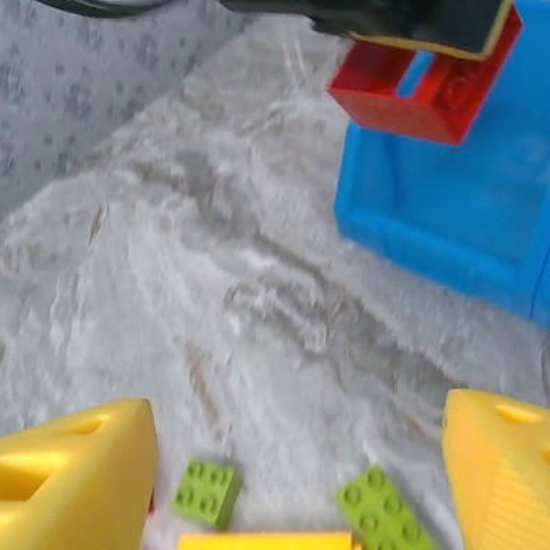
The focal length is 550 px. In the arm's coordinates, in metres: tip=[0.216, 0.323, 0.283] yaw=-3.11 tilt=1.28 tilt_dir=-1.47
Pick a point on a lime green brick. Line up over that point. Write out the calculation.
Lime green brick: pixel (209, 485)
Going straight down, the gripper lands: below the picture
Error right in the picture ≈ -0.111 m
Error up in the picture ≈ 0.090 m
Picture right, in the arm's axes = (cos(yaw), sin(yaw)) = (cos(-3.11), sin(-3.11)) = (-1.000, -0.032)
Picture up, in the arm's axes = (-sin(yaw), cos(yaw)) = (0.032, -1.000)
Move = error right × picture right + error up × picture up = -0.111 × (-1.000, -0.032) + 0.090 × (0.032, -1.000) = (0.114, -0.086) m
Target = tip + move = (0.216, 0.323) + (0.114, -0.086) = (0.330, 0.237) m
Length of the move = √(0.114² + (-0.086)²) = 0.143 m
Lined up already (within 0.02 m)? 0.143 ≥ 0.02, so no
